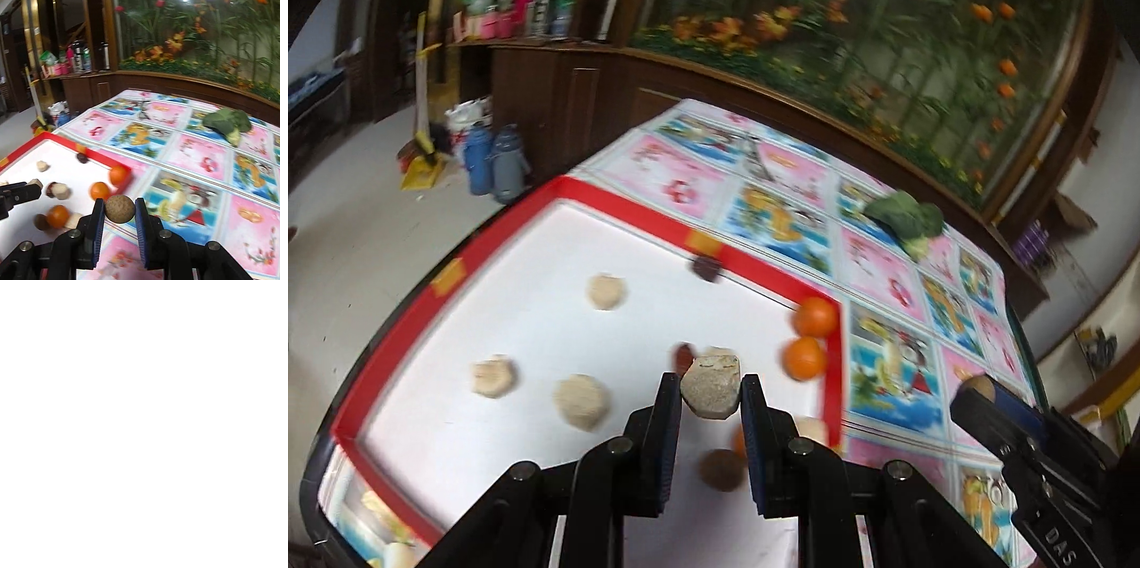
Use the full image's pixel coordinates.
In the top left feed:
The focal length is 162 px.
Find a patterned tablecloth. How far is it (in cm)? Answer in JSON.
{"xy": [251, 200], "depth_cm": 20.1}
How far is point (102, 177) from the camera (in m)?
0.27
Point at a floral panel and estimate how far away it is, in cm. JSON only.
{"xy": [212, 42], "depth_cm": 74.8}
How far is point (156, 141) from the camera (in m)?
0.35
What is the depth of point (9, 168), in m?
0.30
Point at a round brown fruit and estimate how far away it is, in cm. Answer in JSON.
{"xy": [120, 209], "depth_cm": 11.0}
